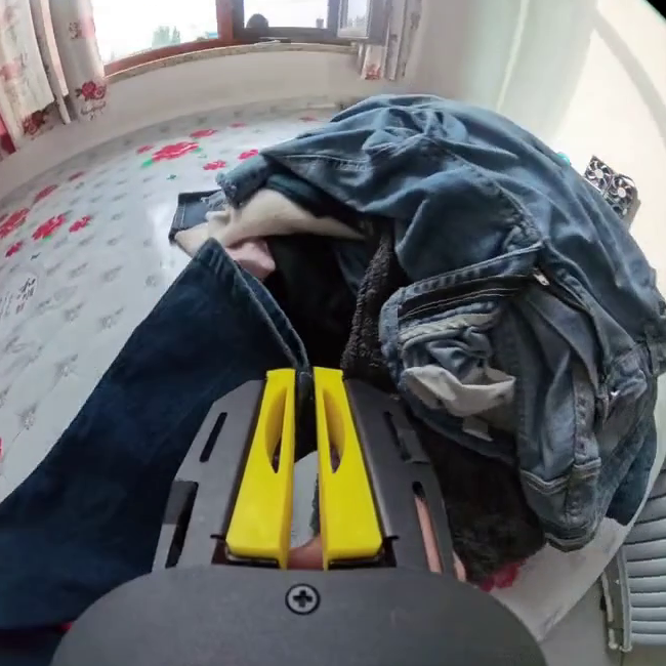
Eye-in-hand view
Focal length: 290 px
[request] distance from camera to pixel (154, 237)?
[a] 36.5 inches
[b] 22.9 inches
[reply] [b] 22.9 inches
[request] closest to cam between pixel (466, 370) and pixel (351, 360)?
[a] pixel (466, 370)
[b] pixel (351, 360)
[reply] [a] pixel (466, 370)
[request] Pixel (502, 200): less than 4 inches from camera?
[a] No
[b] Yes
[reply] [a] No
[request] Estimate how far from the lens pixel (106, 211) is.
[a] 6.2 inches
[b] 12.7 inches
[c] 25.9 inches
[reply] [c] 25.9 inches
